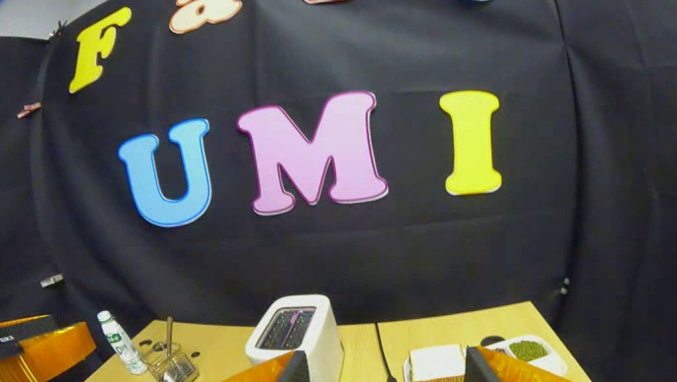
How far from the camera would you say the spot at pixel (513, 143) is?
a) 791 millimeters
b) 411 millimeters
a)
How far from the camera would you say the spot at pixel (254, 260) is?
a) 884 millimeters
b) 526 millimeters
a)
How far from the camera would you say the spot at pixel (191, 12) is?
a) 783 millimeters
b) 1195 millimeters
a)
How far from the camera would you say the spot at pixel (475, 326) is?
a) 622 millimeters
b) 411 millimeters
a)
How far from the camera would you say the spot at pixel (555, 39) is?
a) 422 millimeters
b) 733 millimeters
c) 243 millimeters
b)
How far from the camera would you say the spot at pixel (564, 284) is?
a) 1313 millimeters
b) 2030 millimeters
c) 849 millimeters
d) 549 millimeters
c)
